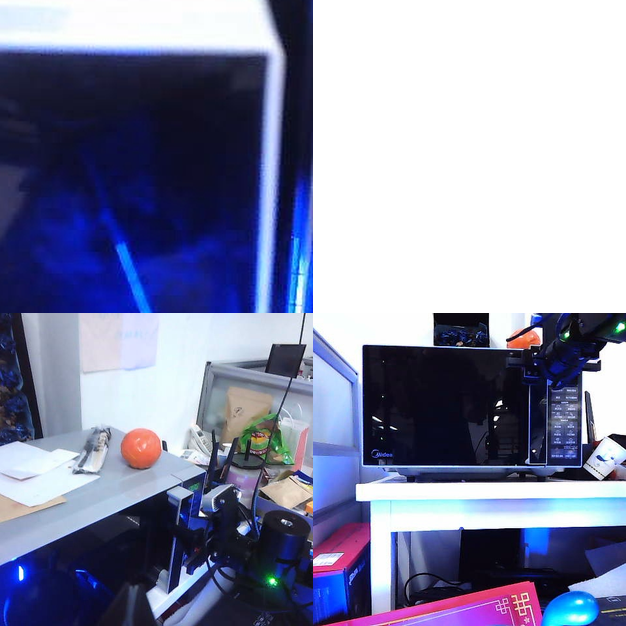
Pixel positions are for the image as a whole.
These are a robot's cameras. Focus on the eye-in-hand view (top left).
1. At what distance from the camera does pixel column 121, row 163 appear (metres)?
0.055 metres.
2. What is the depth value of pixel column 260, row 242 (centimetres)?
5.9 centimetres.
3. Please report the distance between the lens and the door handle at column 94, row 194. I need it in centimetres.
5.7 centimetres.
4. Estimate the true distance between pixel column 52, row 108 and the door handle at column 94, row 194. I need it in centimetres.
0.9 centimetres.
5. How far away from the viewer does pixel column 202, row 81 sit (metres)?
0.051 metres.
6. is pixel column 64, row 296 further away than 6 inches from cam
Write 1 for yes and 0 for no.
0
